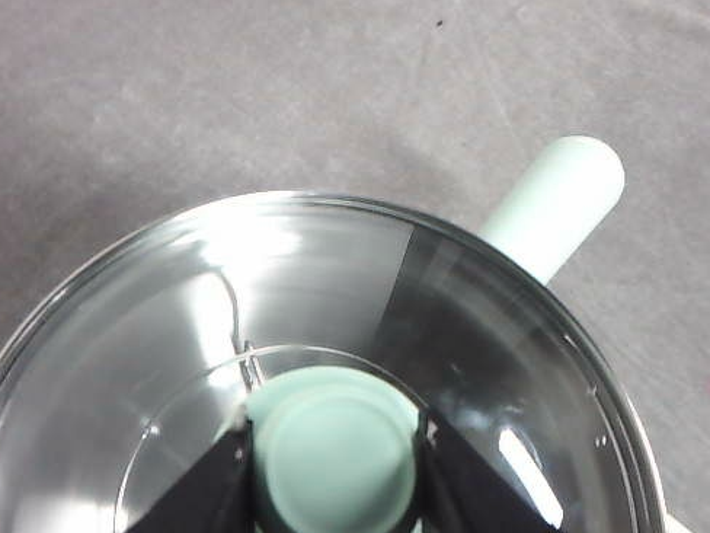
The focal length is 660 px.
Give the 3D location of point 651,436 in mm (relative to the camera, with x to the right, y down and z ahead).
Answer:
(142, 81, 321)

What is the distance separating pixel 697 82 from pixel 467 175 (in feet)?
0.57

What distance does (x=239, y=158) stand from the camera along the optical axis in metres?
0.35

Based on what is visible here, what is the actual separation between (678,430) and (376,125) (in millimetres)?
220

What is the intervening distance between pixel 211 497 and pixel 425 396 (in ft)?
0.30

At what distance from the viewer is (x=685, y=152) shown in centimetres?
39.9

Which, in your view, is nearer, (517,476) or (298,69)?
(517,476)

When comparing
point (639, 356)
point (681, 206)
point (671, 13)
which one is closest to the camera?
point (639, 356)

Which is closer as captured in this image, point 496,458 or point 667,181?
point 496,458

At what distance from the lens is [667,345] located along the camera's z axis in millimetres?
343

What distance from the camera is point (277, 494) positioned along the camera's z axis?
10.1 cm

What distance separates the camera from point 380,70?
0.39m

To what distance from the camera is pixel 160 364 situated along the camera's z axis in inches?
6.56

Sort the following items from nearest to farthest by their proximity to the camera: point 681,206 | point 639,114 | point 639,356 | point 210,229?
point 210,229
point 639,356
point 681,206
point 639,114

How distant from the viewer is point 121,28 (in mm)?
375

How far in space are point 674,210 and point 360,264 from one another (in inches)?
10.86

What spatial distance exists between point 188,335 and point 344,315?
41 millimetres

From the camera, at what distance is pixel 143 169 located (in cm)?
33.8

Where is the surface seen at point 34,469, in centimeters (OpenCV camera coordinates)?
(-7.2, 4.6, 14.6)

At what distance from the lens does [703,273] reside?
365mm

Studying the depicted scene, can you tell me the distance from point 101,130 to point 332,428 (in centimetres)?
28.8

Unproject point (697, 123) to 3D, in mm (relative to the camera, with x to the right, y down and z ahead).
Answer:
(207, -87, 410)
